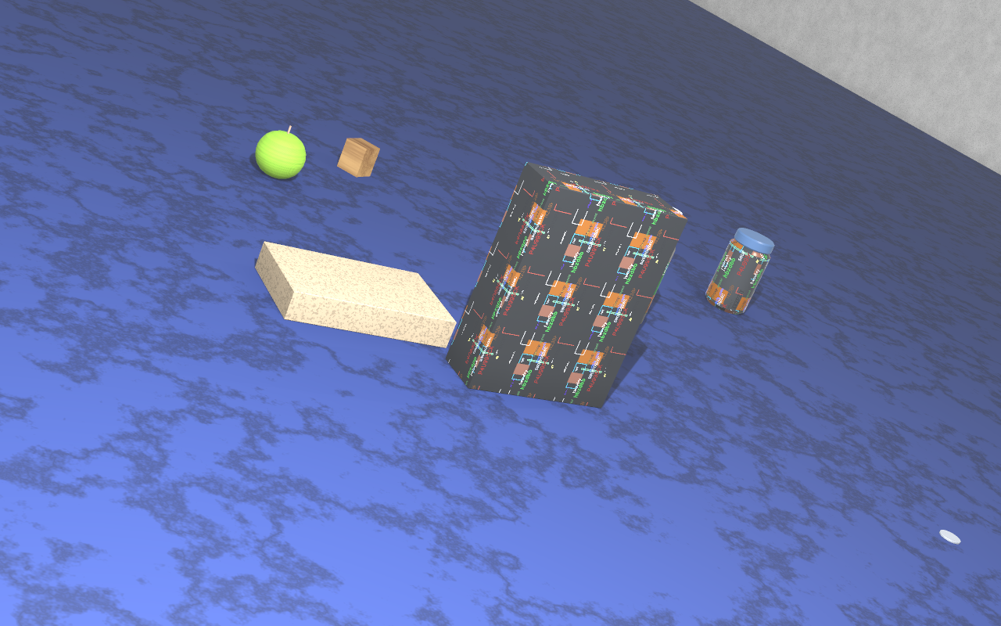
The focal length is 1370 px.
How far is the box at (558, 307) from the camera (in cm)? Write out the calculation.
Actual span ≈ 22.5 cm
Opposite edges: (522, 396), (609, 183)
Span in the image = √((609 − 522)² + (396 − 183)²) = 230 px
Distance from the camera = focal length × actual span ÷ span in the image = 1370 × 22.5 ÷ 230 = 134.0 cm
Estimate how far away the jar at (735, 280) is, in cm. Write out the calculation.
Actual span ≈ 11.6 cm
Opposite edges: (721, 309), (758, 233)
Span in the image = √((758 − 721)² + (309 − 233)²) = 85 px
Distance from the camera = focal length × actual span ÷ span in the image = 1370 × 11.6 ÷ 85 = 187.0 cm
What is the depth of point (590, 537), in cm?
113.7
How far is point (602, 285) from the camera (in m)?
1.330
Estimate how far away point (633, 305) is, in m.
1.359
